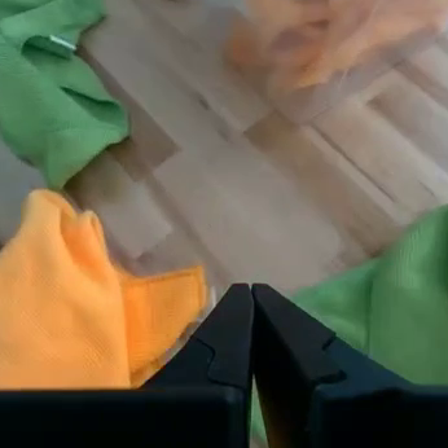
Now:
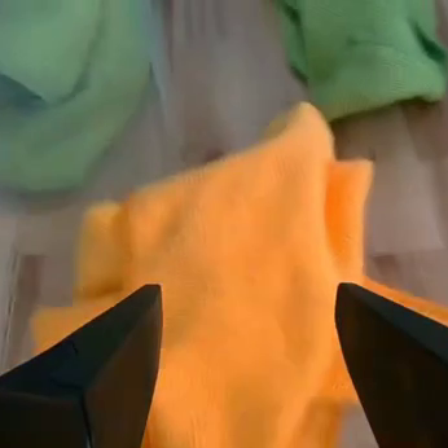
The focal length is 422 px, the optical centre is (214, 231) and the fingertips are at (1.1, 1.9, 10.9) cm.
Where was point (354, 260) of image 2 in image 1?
[109, 277]
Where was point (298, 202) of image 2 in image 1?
[54, 264]
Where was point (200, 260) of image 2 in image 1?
[10, 335]
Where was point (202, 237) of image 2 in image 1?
[3, 320]
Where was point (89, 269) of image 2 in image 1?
out of view
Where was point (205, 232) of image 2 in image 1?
[3, 316]
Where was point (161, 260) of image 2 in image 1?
out of view
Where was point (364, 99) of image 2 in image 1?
[72, 166]
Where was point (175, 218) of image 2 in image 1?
out of view
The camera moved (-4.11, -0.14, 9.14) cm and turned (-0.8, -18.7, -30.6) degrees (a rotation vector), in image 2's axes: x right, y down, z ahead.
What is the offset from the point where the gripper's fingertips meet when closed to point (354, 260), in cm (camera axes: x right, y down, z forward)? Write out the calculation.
Same point in image 1: (109, 277)
Lens distortion: small
Corrected for the turn = (109, 277) rotated by (0.8, 18.7, 30.6) degrees = (236, 247)
Disparity in x = 236 - 354 = -118 px
Pixels from centre = 236 - 214 = 22 px
Depth = (focal length * move right - pixels from centre * move ahead) / disparity = (422 * (-4.11) - 22 * 9.14) / (-118) = (-1734.42 - 201.08) / (-118) = -1935.5 / (-118) = 16.4 cm
Right of the camera = (x - centre x) * depth / focal length = (354 - 214) * 16.4 / 422 = 5.4 cm
Down from the camera = (y - centre y) * depth / focal length = (260 - 231) * 16.4 / 422 = 1.1 cm
Offset = (right, down, depth) - fingertips = (5.4, 1.1, 16.4) - (1.1, 1.9, 10.9) = (4.3, -0.8, 5.5) cm
Would the fingertips close on that exact spot? no
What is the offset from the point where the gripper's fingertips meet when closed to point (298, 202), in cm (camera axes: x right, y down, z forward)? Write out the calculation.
Same point in image 1: (54, 264)
Lens distortion: small
Corrected for the turn = (54, 264) rotated by (0.8, 18.7, 30.6) degrees = (199, 211)
Disparity in x = 199 - 298 = -99 px
Pixels from centre = 199 - 214 = -15 px
Depth = (focal length * move right - pixels from centre * move ahead) / disparity = (422 * (-4.11) - (-15) * 9.14) / (-99) = (-1734.42 - (-137.1)) / (-99) = -1597.32 / (-99) = 16.1 cm
Right of the camera = (x - centre x) * depth / focal length = (298 - 214) * 16.1 / 422 = 3.2 cm
Down from the camera = (y - centre y) * depth / focal length = (202 - 231) * 16.1 / 422 = -1.1 cm
Offset = (right, down, depth) - fingertips = (3.2, -1.1, 16.1) - (1.1, 1.9, 10.9) = (2.1, -3.0, 5.2) cm
Would the fingertips close on that exact spot? no
